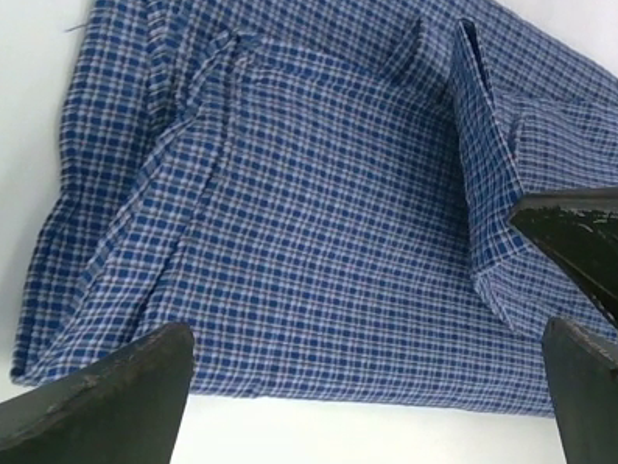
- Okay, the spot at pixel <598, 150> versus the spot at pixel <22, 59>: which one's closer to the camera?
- the spot at pixel <22, 59>
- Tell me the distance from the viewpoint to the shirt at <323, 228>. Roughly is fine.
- 29 centimeters
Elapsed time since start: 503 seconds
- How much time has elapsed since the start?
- 503 seconds
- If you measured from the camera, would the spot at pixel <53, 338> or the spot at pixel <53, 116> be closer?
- the spot at pixel <53, 338>
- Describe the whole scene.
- A dark blue and white checked cloth, possibly a garment, lies partly folded on a plain white surface. It has creases and raised folds on the left and right. Dark gripper parts reach in from the lower left and the right side.
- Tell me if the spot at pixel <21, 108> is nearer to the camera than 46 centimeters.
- yes
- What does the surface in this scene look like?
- Plain and white
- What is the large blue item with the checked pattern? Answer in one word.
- Cloth
